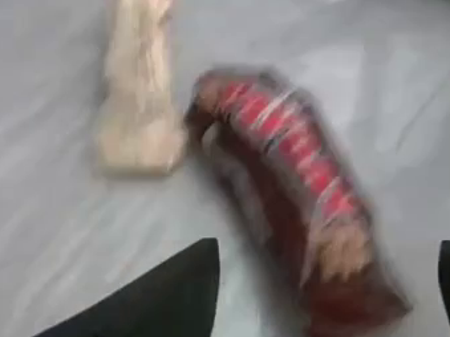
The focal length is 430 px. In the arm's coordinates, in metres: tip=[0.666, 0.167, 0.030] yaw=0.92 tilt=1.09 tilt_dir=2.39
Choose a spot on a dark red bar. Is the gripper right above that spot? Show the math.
Dark red bar: at (296, 222)
Going straight down, the gripper lands at: (330, 257)
Error right in the picture ≈ -0.009 m
Error up in the picture ≈ 0.006 m
Picture right, in the arm's axes = (cos(yaw), sin(yaw)) = (cos(0.92), sin(0.92)) = (0.606, 0.796)
Picture up, in the arm's axes = (-sin(yaw), cos(yaw)) = (-0.796, 0.606)
Move = error right × picture right + error up × picture up = -0.009 × (0.606, 0.796) + 0.006 × (-0.796, 0.606) = (-0.010, -0.004) m
Target = tip + move = (0.666, 0.167) + (-0.010, -0.004) = (0.656, 0.163) m
Distance to move = √((-0.010)² + (-0.004)²) = 0.011 m
Lined up (within 0.02 m)? 0.011 < 0.02, so yes
